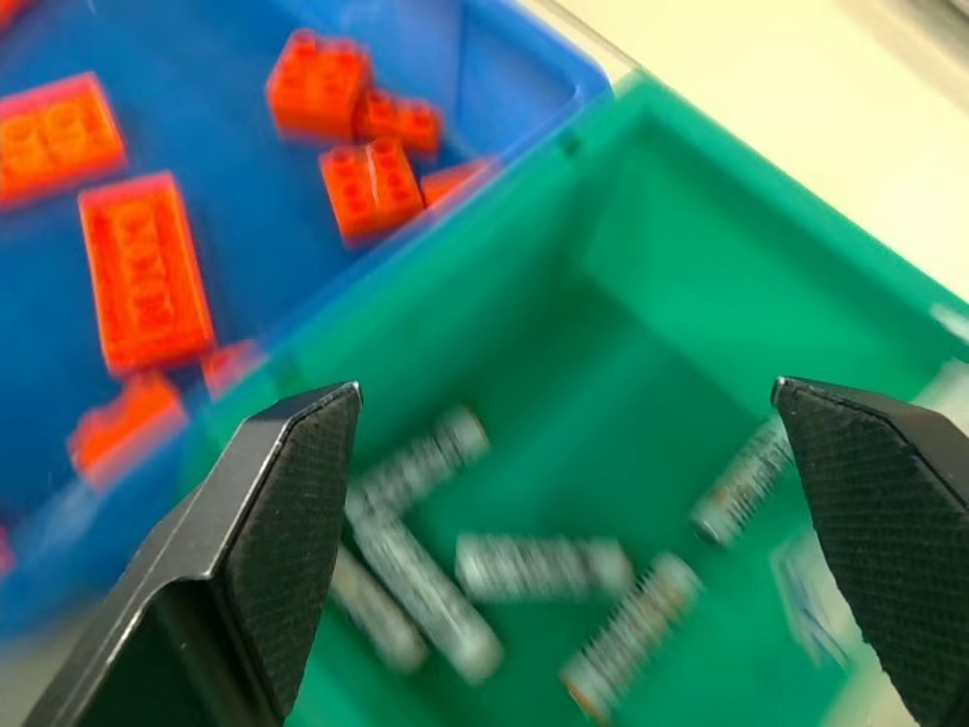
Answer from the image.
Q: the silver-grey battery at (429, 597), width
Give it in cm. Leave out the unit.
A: 1.6
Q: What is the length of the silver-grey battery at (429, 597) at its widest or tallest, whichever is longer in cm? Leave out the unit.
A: 5.9
